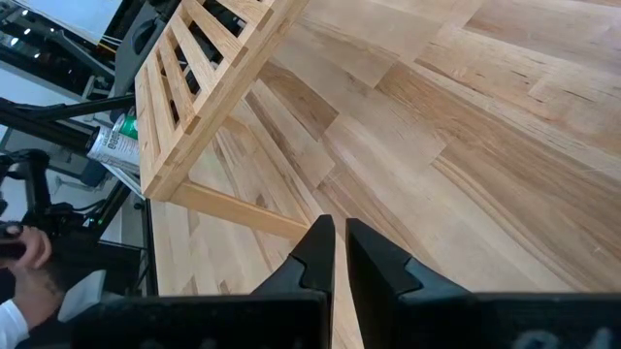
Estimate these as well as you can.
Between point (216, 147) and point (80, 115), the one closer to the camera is point (216, 147).
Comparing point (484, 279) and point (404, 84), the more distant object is point (404, 84).
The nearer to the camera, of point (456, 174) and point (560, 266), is point (560, 266).
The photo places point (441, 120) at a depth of 0.277 meters.
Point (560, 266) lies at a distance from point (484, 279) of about 0.044 meters.
